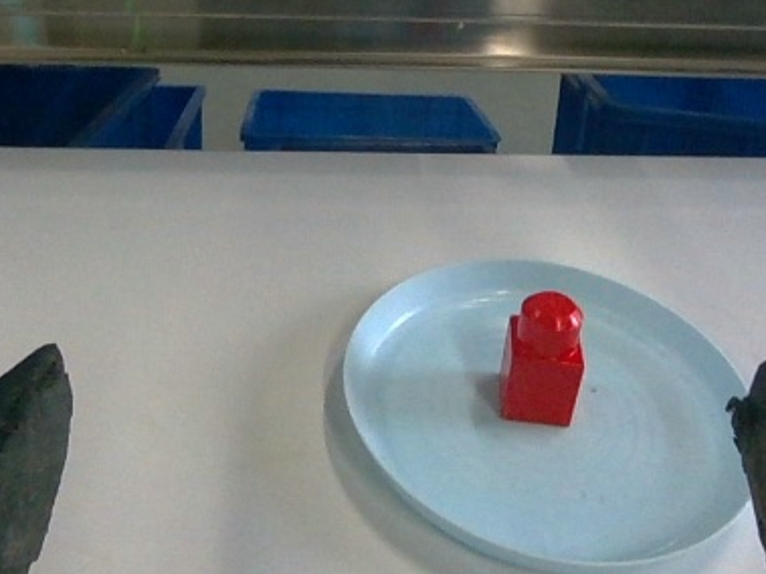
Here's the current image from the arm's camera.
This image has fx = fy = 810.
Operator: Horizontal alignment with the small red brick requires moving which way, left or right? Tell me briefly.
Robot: The answer is right.
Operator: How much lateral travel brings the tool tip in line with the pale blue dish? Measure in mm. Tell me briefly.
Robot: It's 75 millimeters to the right.
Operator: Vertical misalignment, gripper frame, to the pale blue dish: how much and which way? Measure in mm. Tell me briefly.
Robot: That's 202 millimeters down, gripper frame.
